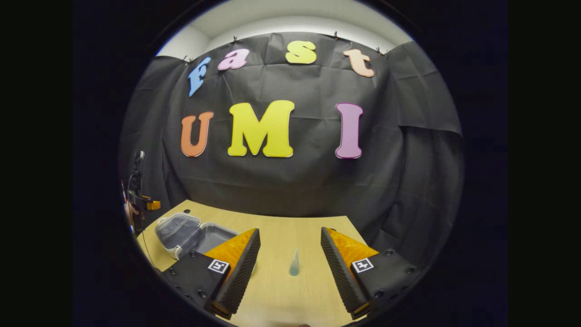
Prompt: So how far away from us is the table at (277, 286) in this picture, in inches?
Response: About 14.6 in.

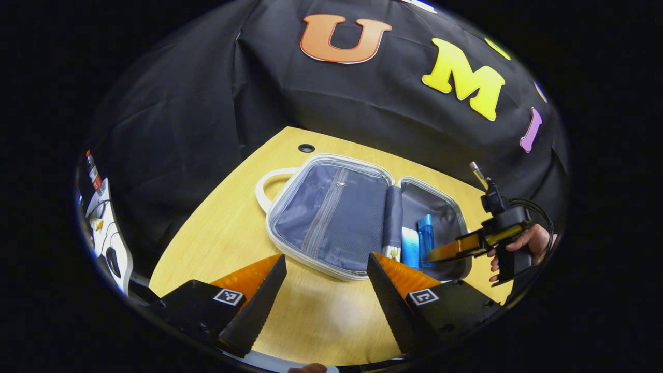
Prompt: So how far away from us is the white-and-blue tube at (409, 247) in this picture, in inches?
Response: About 11.5 in.

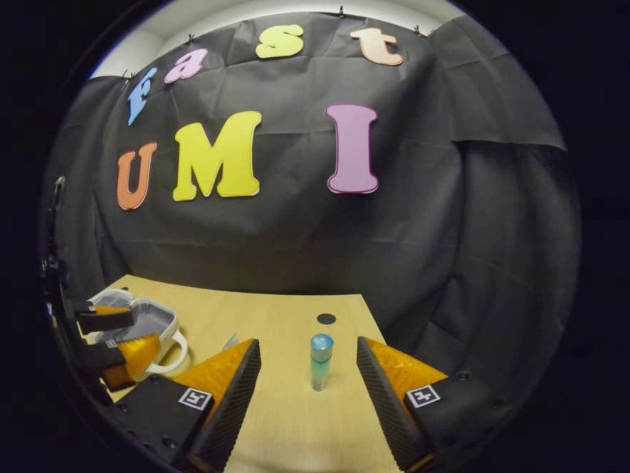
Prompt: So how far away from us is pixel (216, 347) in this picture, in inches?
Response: About 20.2 in.

